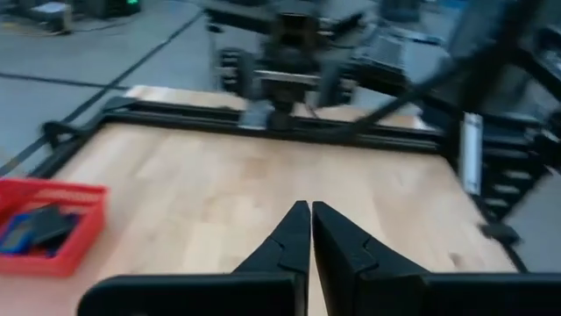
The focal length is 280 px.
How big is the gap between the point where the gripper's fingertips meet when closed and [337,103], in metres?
0.28

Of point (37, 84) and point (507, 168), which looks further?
point (37, 84)

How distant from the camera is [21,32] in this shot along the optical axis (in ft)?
9.77

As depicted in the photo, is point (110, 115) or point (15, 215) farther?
point (110, 115)

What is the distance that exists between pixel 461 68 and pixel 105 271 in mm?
633

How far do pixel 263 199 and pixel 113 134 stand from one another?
337 millimetres

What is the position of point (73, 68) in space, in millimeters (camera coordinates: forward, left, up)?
(2501, 1869, 828)

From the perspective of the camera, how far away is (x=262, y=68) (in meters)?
0.36

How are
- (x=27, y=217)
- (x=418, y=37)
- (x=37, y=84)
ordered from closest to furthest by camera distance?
1. (x=27, y=217)
2. (x=418, y=37)
3. (x=37, y=84)

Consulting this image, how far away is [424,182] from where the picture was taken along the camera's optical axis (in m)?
0.54

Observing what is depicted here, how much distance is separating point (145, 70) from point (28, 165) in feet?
4.51

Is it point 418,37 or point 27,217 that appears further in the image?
point 418,37

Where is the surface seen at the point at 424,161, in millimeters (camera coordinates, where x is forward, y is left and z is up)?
(586, -294, -2)

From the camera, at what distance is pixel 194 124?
23.07 inches

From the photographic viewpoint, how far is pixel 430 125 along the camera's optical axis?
67.0cm

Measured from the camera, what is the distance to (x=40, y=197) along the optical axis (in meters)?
0.38

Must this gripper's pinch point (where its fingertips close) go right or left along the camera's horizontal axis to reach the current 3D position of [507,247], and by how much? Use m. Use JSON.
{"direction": "right", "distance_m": 0.335}

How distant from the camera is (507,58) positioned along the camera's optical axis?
479 millimetres

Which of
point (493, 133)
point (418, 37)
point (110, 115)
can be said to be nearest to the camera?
point (110, 115)

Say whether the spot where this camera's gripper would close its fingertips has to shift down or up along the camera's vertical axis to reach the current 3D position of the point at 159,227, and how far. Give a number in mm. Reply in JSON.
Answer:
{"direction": "down", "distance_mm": 76}

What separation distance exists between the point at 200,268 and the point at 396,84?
0.58 m

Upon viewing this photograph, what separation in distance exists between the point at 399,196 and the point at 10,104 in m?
2.64

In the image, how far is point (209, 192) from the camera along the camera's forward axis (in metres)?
0.46

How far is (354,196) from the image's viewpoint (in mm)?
488

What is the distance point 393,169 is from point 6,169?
1923mm

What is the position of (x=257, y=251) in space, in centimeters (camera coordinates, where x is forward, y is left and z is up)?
(6.9, 0.6, -2.2)

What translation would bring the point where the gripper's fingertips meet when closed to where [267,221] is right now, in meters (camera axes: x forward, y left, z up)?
(0.319, 0.033, -0.072)
